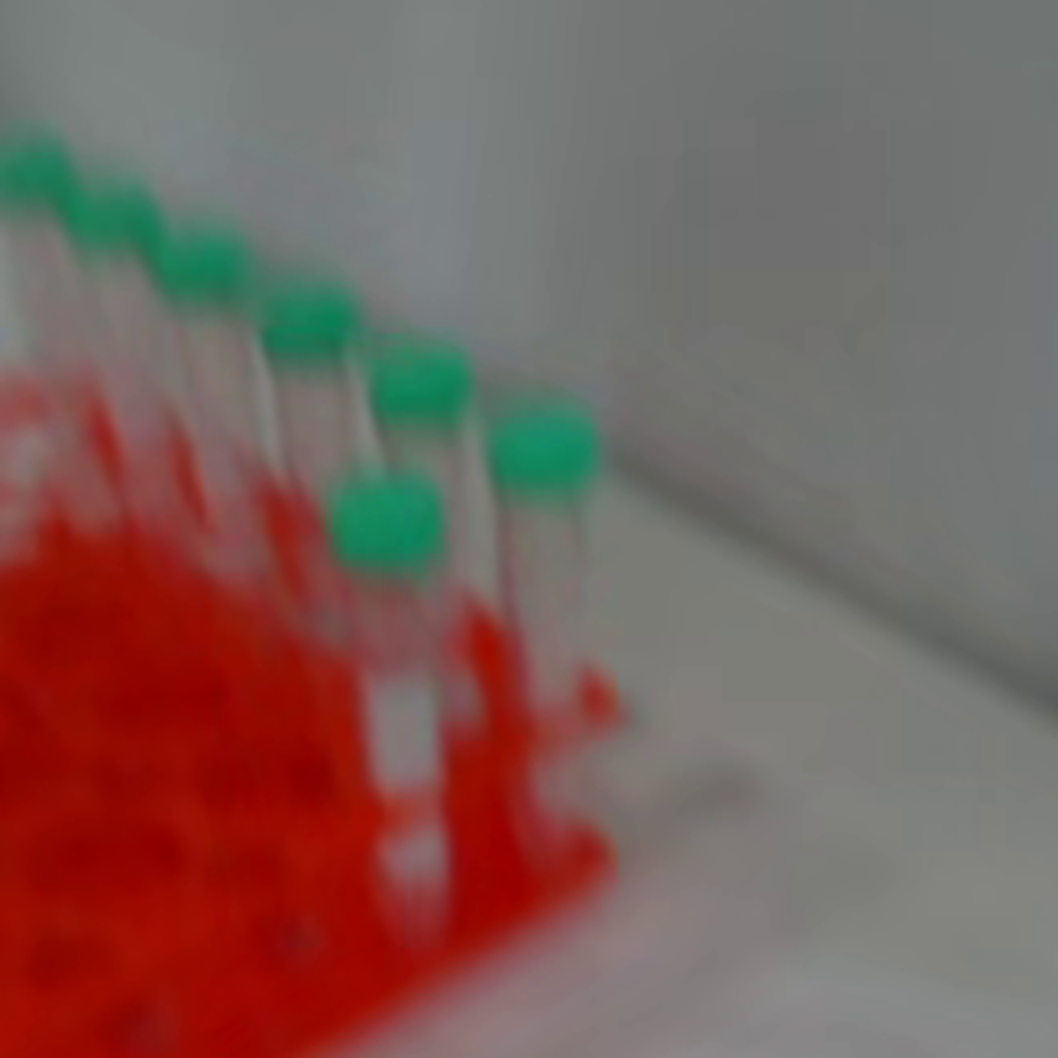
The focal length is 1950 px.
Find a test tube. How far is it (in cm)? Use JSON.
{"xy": [24, 169], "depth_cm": 46.4}
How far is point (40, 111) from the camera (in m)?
0.735
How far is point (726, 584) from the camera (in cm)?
54.3
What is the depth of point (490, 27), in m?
0.550
